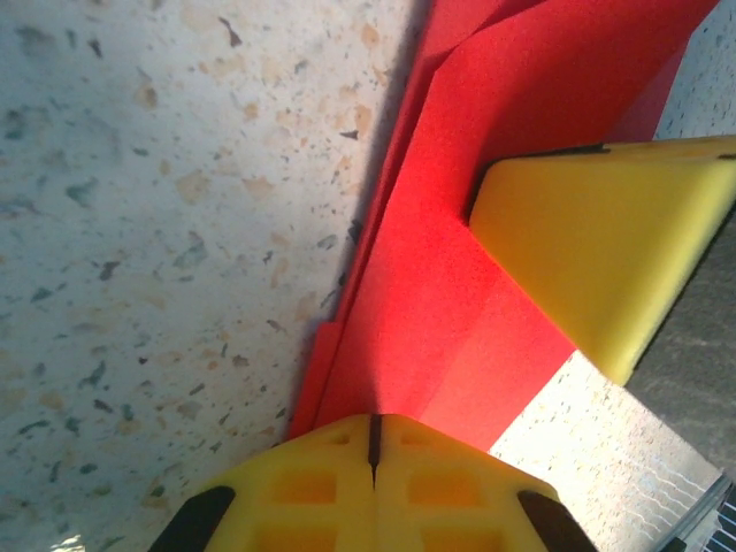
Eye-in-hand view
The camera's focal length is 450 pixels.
How far is point (317,23) from where the picture was taken in cm? Leave out the unit. 6.0
does the camera sit more than 4 cm from point (419,277) yes
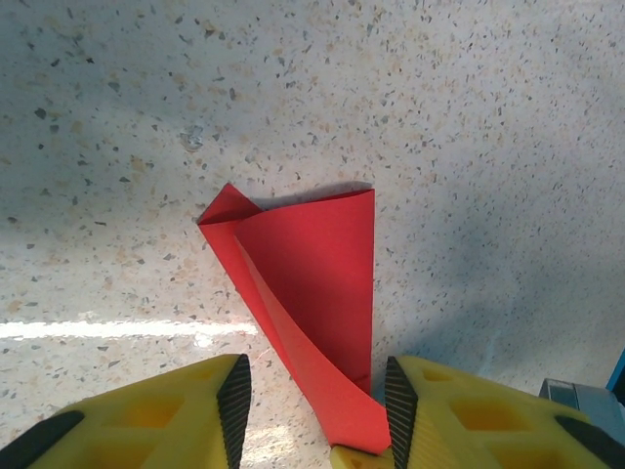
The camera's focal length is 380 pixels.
How far is point (130,165) from where the picture was taken in cm? Leave out the unit. 11.5
does the camera sit more than 30 cm from point (295,260) no
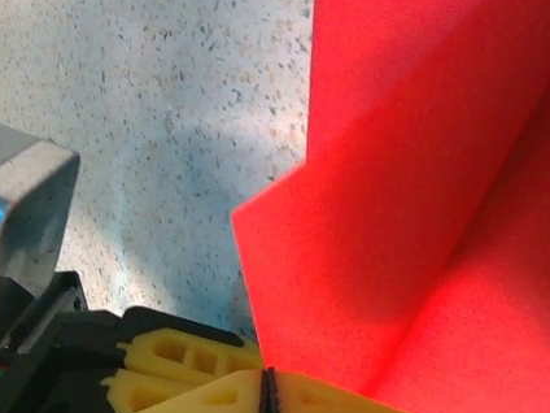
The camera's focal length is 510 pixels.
How far is point (545,51) from where the picture was taken in cm? Leave out the unit. 9.0
does the camera sit more than 30 cm from point (197,290) no
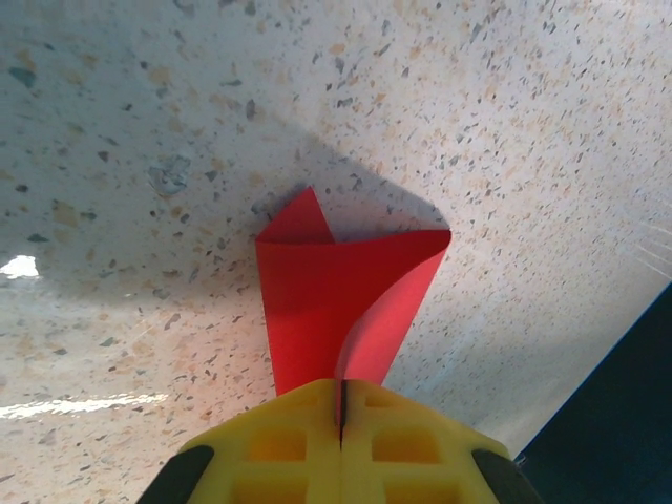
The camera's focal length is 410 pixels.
How far is point (370,106) from where the picture was taken in cm? Leave out the unit. 9.5
does the camera sit more than 100 cm from point (657,343) no
